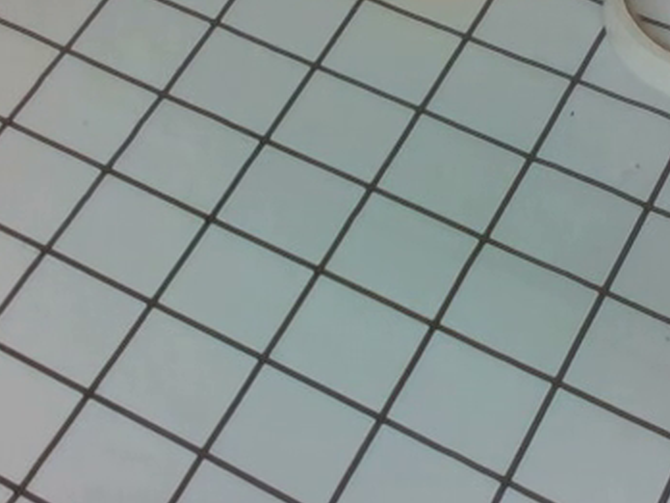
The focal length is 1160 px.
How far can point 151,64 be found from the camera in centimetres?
48.5

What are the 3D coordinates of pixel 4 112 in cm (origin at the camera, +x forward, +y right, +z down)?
(48.0, -13.4, -5.6)

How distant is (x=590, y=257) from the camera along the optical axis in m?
0.427

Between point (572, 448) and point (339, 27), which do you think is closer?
point (572, 448)

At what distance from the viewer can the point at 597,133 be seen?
45.1 centimetres

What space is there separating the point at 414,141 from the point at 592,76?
7.7 centimetres

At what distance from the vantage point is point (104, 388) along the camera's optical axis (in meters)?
0.420

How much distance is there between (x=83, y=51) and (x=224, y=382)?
16.3 centimetres

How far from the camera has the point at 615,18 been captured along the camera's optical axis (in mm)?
463

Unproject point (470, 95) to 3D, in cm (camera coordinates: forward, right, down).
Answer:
(46.5, 5.4, -6.3)

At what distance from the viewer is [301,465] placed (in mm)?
400

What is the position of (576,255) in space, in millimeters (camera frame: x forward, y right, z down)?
(428, 90, 1)

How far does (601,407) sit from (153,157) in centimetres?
19.9

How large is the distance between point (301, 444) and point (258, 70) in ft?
0.530

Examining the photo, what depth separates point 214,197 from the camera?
17.85 inches

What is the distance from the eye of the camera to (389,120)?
1.517ft

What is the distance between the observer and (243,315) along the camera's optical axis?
42.9cm

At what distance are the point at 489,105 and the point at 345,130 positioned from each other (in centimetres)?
5.8

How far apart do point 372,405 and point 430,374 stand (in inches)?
0.92

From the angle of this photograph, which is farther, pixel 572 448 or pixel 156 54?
pixel 156 54
